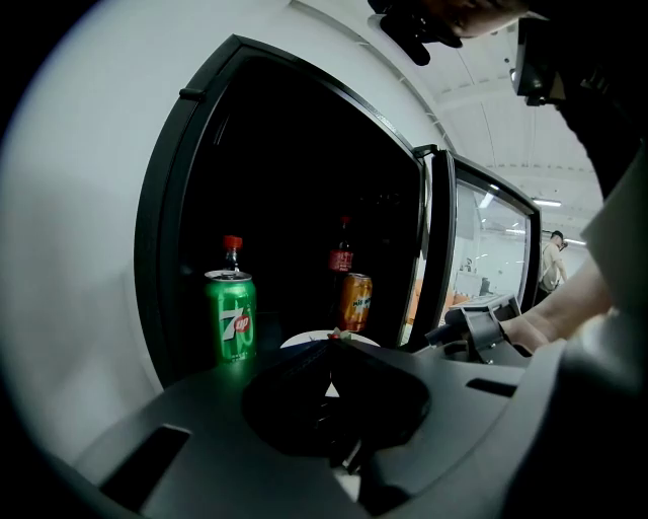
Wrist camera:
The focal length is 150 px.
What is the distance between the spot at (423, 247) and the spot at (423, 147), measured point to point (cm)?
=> 19.8 cm.
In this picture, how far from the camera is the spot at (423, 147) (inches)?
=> 8.8 in.
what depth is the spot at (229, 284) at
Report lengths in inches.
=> 5.3 in.
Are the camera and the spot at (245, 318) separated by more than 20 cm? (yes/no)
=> No.
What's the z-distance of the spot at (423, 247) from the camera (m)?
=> 0.271 m.
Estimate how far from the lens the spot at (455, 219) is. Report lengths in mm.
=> 206 mm.
